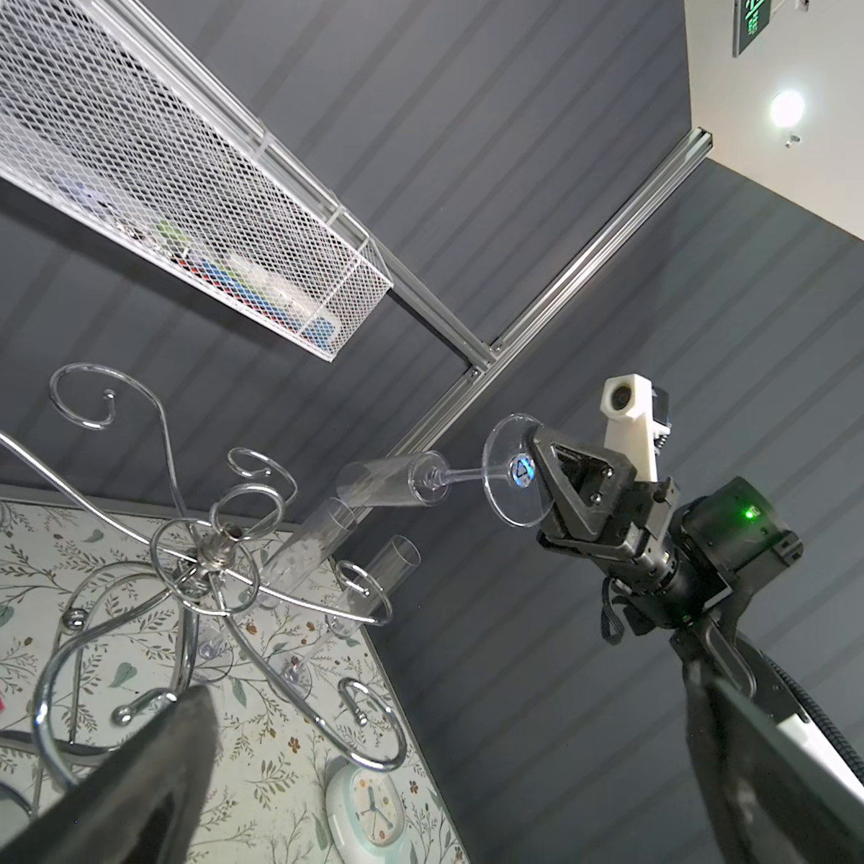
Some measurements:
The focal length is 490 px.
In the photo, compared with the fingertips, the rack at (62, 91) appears higher.
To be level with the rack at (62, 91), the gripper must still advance 28.0 cm.
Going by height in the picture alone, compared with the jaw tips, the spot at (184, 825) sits lower.
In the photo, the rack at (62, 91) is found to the left of the gripper.
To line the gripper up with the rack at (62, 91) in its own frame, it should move 22.7 cm to the left and 12.8 cm up.
